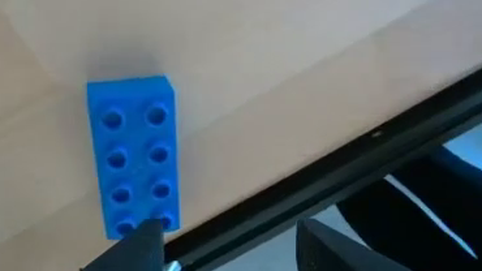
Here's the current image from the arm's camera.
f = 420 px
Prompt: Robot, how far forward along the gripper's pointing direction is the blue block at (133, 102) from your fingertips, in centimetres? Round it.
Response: 6 cm

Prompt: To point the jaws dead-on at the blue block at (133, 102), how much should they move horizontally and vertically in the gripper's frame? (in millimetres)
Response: left: 29 mm, up: 24 mm

